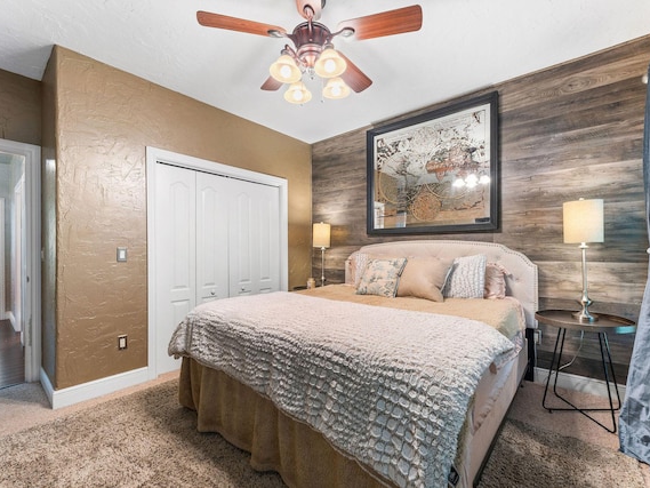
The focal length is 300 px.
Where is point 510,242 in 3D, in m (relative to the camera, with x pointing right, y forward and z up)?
(1.68, 2.69, 0.01)

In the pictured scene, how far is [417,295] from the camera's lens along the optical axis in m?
2.48

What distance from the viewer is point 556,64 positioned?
8.07 ft

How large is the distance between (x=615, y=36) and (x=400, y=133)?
1.81 metres

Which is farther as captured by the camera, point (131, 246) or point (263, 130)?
point (263, 130)

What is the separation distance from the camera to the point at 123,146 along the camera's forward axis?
2672 millimetres

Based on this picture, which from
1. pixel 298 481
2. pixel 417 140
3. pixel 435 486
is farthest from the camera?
pixel 417 140

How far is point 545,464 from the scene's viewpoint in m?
1.55

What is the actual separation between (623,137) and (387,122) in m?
2.11

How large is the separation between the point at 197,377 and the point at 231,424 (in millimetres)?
463

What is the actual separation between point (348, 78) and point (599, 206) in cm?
191

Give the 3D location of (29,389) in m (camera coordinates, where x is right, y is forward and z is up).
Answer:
(-2.53, 2.67, -1.24)

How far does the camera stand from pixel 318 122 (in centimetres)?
373

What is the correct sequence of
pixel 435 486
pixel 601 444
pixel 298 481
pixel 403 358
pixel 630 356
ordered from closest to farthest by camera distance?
pixel 435 486 < pixel 403 358 < pixel 298 481 < pixel 601 444 < pixel 630 356

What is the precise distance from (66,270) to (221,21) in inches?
83.4

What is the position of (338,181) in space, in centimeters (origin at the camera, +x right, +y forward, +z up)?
(19, 411, 85)

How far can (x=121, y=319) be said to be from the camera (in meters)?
2.64

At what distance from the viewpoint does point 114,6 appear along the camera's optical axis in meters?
1.97

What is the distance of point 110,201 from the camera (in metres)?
2.60

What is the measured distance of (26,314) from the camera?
2.87 meters

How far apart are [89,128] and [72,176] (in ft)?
1.38

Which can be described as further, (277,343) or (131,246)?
(131,246)
